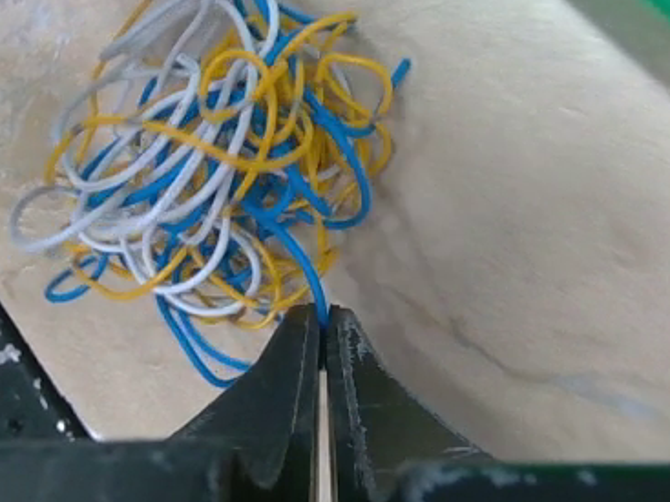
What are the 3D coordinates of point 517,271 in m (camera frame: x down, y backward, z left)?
(0.004, -0.155, -0.039)

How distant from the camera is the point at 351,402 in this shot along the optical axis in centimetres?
9.2

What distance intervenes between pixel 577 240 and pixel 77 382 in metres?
0.14

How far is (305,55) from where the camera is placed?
0.17 meters

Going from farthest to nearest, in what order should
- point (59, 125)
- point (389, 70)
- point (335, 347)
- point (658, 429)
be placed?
point (59, 125) → point (389, 70) → point (658, 429) → point (335, 347)

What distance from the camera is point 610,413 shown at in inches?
5.82

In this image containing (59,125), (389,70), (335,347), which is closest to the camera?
(335,347)

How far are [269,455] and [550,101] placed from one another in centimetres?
10.5

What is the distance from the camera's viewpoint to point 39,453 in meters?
0.03

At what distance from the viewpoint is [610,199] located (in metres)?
0.15

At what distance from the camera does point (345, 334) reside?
0.407 feet

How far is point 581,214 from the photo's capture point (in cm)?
14.8

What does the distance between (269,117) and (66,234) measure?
0.07 meters

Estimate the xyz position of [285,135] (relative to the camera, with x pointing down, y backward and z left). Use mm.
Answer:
(-26, -159, 11)

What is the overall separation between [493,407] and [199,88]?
10.0 centimetres

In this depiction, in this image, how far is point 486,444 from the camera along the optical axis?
0.522 feet

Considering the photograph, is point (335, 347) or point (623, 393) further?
point (623, 393)

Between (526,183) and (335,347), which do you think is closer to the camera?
(335,347)

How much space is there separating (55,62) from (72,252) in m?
0.06

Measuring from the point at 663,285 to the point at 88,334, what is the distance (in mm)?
151

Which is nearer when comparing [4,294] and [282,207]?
[282,207]

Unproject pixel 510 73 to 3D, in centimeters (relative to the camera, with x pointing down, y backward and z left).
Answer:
(-3.8, -15.3, -3.7)

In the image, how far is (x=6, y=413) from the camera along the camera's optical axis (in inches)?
8.57
